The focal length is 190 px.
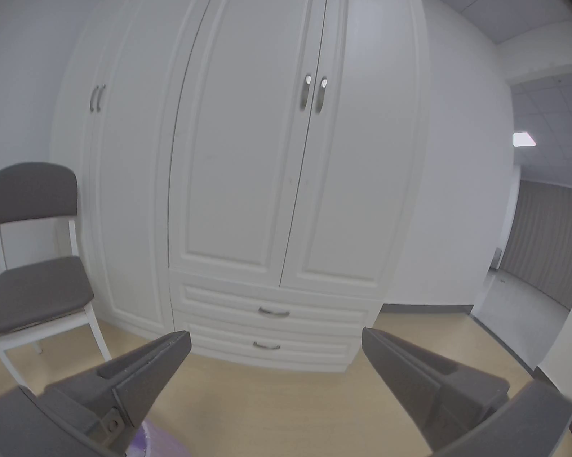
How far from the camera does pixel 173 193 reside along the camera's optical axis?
0.523 meters

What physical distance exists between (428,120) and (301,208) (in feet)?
1.741

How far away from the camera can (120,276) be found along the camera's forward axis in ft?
1.913

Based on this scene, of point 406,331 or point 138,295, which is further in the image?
point 406,331

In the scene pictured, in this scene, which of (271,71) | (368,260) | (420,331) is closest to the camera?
(271,71)

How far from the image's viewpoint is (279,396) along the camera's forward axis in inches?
22.85

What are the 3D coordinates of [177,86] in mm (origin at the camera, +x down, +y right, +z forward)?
(-449, -325, 444)

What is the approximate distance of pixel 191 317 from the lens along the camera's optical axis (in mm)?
627

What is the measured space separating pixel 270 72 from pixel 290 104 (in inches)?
4.77

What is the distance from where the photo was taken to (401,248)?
23.06 inches

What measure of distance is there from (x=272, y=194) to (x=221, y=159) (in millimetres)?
184

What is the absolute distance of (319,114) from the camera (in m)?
0.489

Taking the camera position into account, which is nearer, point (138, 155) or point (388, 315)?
point (138, 155)

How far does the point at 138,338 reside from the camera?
653 millimetres

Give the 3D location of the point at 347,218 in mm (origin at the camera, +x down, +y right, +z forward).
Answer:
(-33, 188, 562)

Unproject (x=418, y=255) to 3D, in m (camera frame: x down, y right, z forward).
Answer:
(0.185, 0.966, 1.192)

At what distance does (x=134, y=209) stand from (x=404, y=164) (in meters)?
0.906

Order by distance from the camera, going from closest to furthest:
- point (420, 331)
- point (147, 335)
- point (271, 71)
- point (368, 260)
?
point (271, 71), point (368, 260), point (147, 335), point (420, 331)

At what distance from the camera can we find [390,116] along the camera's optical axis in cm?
49.1

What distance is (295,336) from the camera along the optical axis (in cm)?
65.4

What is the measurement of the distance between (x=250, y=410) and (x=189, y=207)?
29.87 inches

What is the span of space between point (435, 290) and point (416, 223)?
658 millimetres

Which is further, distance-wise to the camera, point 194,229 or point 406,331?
point 406,331
